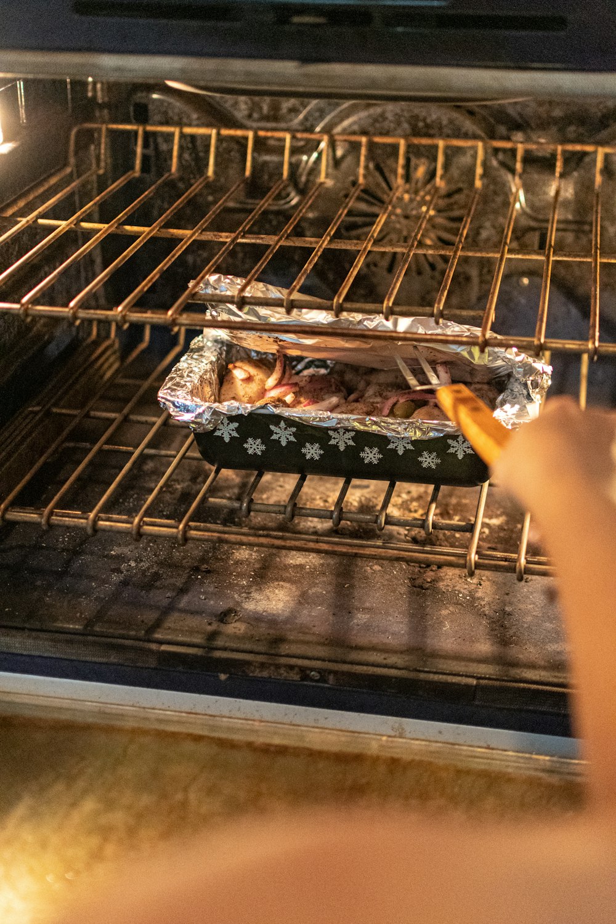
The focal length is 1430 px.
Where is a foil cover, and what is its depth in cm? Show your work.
Position in the image: (230, 345)
Opposite edges: (183, 356), (549, 379)
Size in the image = sqrt((549 - 183)**2 + (379 - 356)**2) = 367 px
Physical size ~ 30.4 cm
Distance = focal length * physical size / size in the image = 1430 * 30.4 / 367 = 118.5 cm
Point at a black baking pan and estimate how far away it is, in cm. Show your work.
Position in the image: (339, 452)
Opposite edges: (195, 438), (486, 469)
Size in the image = sqrt((486 - 195)**2 + (469 - 438)**2) = 293 px
Physical size ~ 23.7 cm
Distance = focal length * physical size / size in the image = 1430 * 23.7 / 293 = 115.7 cm
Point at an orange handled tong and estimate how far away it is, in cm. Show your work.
Position in the image: (462, 410)
Opposite edges: (392, 349), (502, 449)
Size in the image = sqrt((502 - 392)**2 + (449 - 349)**2) = 149 px
Physical size ~ 10.0 cm
Distance = focal length * physical size / size in the image = 1430 * 10.0 / 149 = 96.0 cm
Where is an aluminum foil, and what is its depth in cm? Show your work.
Position in the image: (216, 352)
Opposite edges: (161, 388), (538, 402)
Size in the image = sqrt((538 - 161)**2 + (402 - 388)**2) = 377 px
Physical size ~ 30.7 cm
Distance = focal length * physical size / size in the image = 1430 * 30.7 / 377 = 116.4 cm
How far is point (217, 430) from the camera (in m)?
1.166
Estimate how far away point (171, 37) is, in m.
0.915
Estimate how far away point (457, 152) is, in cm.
129.1
